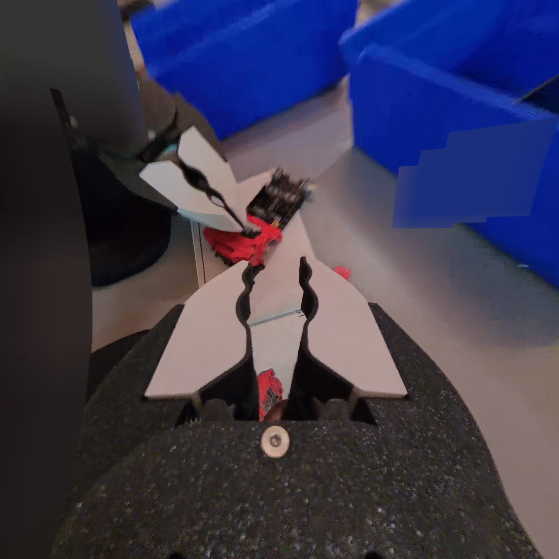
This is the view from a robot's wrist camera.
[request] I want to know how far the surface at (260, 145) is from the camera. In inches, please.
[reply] About 13.1in.
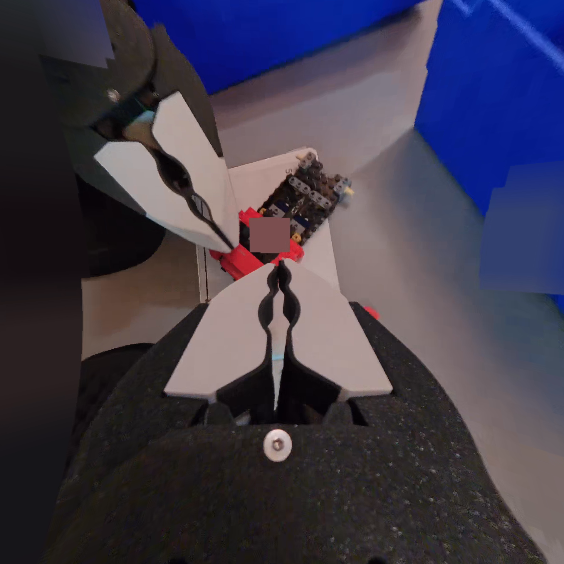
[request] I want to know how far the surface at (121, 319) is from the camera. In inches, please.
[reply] About 9.3in.
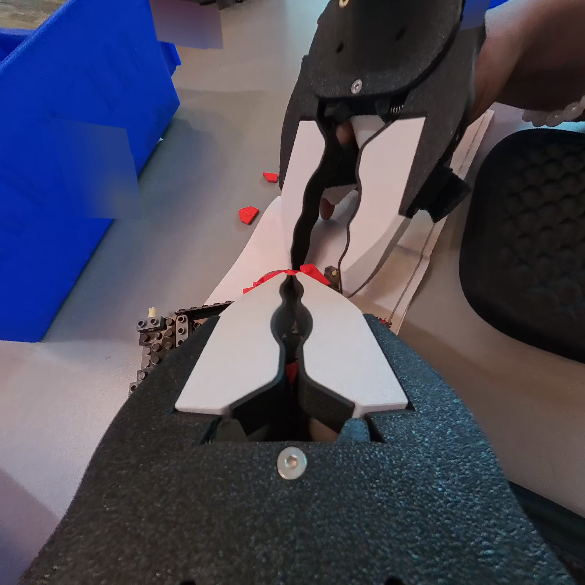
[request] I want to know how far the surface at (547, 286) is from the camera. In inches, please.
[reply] About 5.8in.
